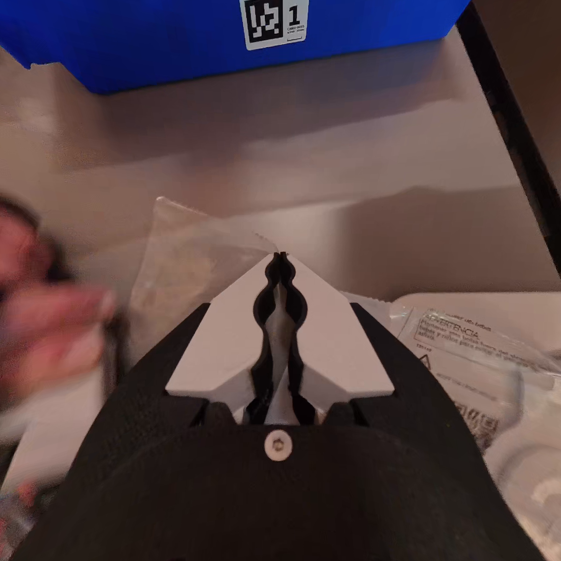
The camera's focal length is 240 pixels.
Q1. Tell me which of the surface at (140, 153) and the surface at (161, 392) is more distant from the lens. Reply in plain English.
A1. Probably the surface at (140, 153).

Q2. Tell me which of the surface at (197, 370) and the surface at (463, 285) is more distant from the lens. Reply in plain English.
A2. Probably the surface at (463, 285).

Q3. What depth does the camera see the surface at (149, 15) at? Reply in plain English.
A3. About 133 millimetres.

Q4. How far into the scene is the surface at (550, 495), counting from the camera? Reply in plain English.
A4. Maybe 120 millimetres.

Q5. How far away does the surface at (115, 340) sit from the point where this was shot? Reply in plain English.
A5. Maybe 146 millimetres.

